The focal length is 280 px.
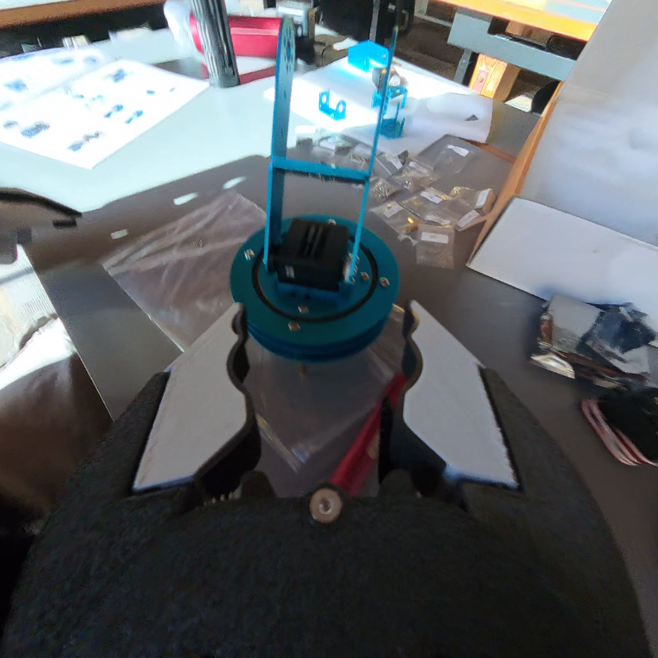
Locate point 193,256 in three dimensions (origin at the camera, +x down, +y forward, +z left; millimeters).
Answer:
(-79, 301, 148)

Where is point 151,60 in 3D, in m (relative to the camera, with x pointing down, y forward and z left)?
(-0.542, 0.558, 0.358)

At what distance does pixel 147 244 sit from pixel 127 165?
0.551 feet

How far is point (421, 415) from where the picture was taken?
73 millimetres

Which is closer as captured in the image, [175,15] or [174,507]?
[174,507]

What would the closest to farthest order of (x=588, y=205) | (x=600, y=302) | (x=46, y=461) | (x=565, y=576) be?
1. (x=565, y=576)
2. (x=600, y=302)
3. (x=588, y=205)
4. (x=46, y=461)

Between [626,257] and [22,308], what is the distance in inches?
69.53

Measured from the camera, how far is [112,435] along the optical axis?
2.70 inches

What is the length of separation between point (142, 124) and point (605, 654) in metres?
0.634

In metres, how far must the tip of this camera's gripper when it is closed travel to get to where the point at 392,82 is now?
0.573

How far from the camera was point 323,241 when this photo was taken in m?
0.179

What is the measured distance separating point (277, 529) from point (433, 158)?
19.33 inches

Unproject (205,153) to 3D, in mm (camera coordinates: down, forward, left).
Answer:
(-256, 402, 179)

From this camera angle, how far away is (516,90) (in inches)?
89.51

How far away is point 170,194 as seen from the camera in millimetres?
353

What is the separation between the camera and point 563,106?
32.9 cm

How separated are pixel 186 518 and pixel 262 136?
51.3 centimetres

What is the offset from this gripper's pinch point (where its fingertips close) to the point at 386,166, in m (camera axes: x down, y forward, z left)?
(-0.215, 0.237, -0.081)

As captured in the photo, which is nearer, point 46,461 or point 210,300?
point 210,300

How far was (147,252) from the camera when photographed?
11.90 inches

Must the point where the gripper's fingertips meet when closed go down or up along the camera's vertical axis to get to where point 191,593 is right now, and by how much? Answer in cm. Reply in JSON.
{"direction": "down", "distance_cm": 5.5}

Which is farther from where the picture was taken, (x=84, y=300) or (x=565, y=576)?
(x=84, y=300)

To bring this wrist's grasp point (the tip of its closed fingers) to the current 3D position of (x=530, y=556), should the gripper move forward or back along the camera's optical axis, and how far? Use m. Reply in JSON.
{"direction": "back", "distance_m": 0.104}

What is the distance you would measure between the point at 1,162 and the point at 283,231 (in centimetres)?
47.6

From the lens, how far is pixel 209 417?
7.3 centimetres

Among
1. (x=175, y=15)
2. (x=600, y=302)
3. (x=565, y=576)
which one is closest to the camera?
(x=565, y=576)

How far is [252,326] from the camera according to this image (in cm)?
17.7
